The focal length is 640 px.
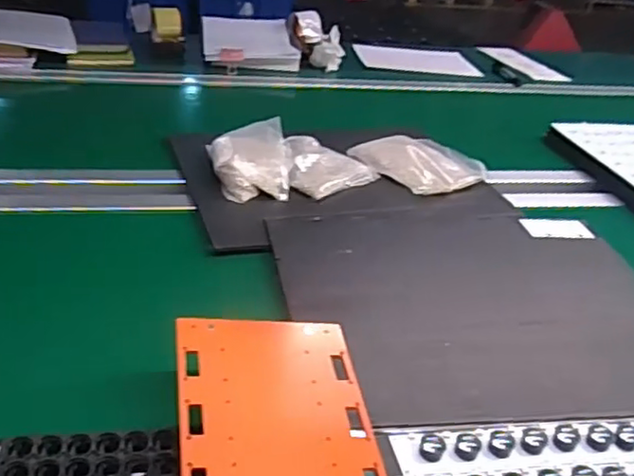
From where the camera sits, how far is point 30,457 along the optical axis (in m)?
0.483

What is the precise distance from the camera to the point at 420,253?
0.848 meters

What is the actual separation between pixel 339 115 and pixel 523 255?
2.526 feet

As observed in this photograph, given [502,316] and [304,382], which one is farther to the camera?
[502,316]

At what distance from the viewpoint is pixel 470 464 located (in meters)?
0.576

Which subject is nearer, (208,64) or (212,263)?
(212,263)

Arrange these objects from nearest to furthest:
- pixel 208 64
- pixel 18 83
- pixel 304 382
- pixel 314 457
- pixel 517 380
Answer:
1. pixel 314 457
2. pixel 304 382
3. pixel 517 380
4. pixel 18 83
5. pixel 208 64

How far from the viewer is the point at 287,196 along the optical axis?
3.036ft

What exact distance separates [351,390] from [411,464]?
0.084 meters

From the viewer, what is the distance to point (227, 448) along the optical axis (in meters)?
0.484

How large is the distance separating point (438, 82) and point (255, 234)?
885 millimetres

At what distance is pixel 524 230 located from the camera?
94.3 cm

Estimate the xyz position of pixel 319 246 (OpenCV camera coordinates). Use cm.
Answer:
(0.2, 1.1, 83.3)

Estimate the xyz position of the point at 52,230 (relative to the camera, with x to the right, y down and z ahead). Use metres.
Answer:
(-0.362, -0.010, 0.834)

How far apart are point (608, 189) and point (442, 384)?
60.0 cm

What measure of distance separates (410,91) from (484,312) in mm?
890

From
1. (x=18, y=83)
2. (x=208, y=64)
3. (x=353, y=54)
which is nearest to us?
(x=18, y=83)

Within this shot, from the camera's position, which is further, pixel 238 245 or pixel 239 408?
pixel 238 245

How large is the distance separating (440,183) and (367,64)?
0.690 m

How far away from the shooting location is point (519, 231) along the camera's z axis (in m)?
0.936

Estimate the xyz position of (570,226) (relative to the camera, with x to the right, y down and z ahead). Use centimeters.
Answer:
(36.1, -1.6, 96.9)

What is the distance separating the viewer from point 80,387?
0.822 metres

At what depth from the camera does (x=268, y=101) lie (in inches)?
57.83
